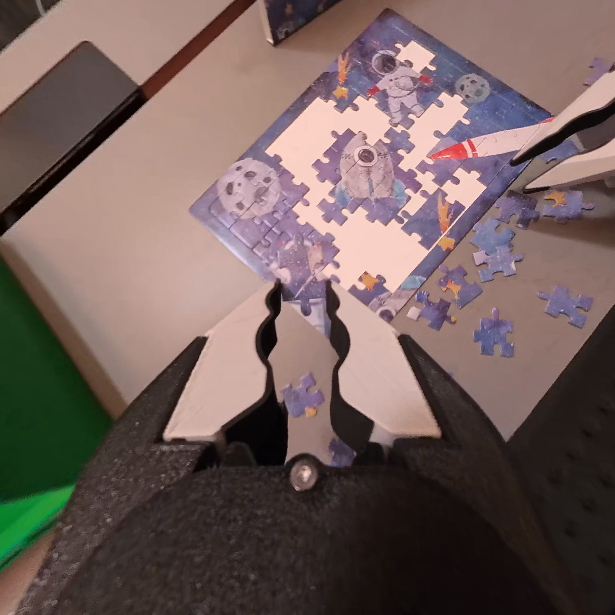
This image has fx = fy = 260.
Estimate the camera's range to the space-themed jigsaw puzzle at [362, 173].
A) 4.5 inches B) 9.8 inches C) 21.5 inches
=> B)
Could you estimate how far the spot at [530, 449] is from the camera?
A) 7.7 inches B) 15.0 inches
=> A)
Tell me whether the puzzle box at [292, 20] is closer to the camera than the spot at [163, 423].
A) Yes B) No
=> B)
What's the depth to the spot at [77, 276]?
A) 9.9 inches B) 14.8 inches
=> A)
Please tell me the depth of the spot at [169, 359] as seen from the camera.
A) 9.3 inches B) 5.4 inches
=> A)
Is the camera more than 5 inches away from the spot at [50, 67]?
A) No B) Yes
=> B)
If you measured straight from the spot at [163, 423] to the space-themed jigsaw puzzle at [362, 173] with a ruler, what would you get?
A) 2.9 inches B) 1.5 inches C) 5.4 inches D) 10.2 inches
=> D)
What's the z-distance of the spot at [267, 107] from the camera?
A) 2.3 inches B) 1.1 inches C) 10.4 inches D) 4.9 inches
=> C)
